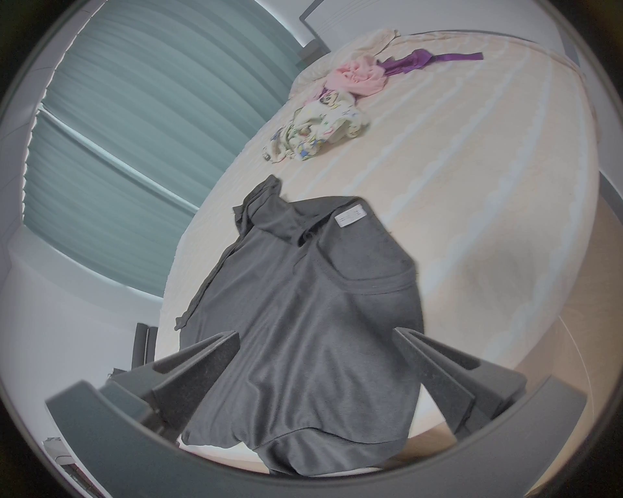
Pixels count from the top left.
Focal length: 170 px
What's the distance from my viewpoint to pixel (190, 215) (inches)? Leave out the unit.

58.1

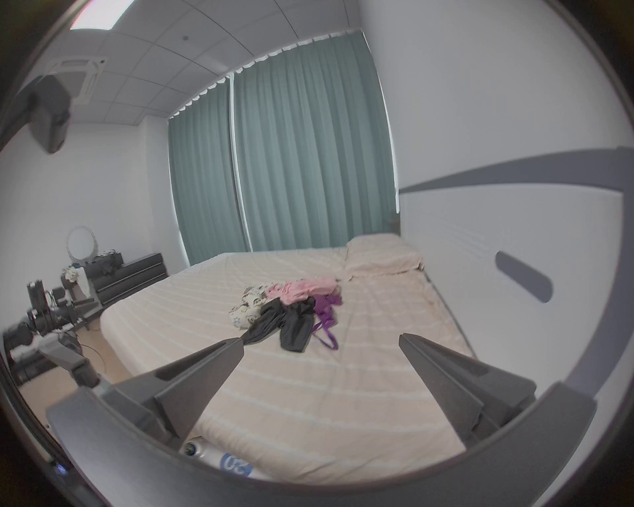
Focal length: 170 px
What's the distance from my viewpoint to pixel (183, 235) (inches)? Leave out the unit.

100.2

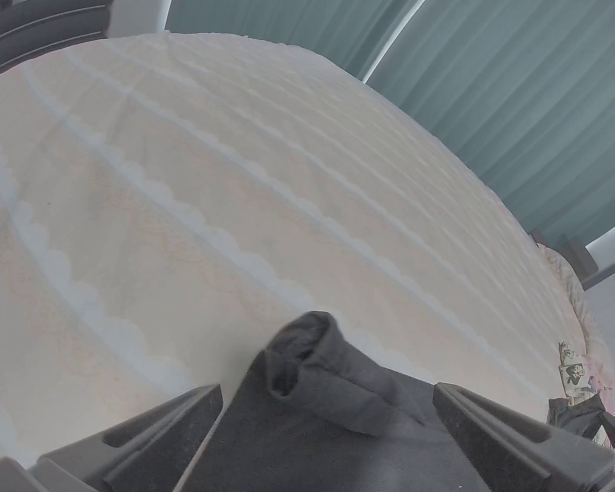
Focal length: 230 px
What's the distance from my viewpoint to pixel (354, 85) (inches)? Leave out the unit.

28.1

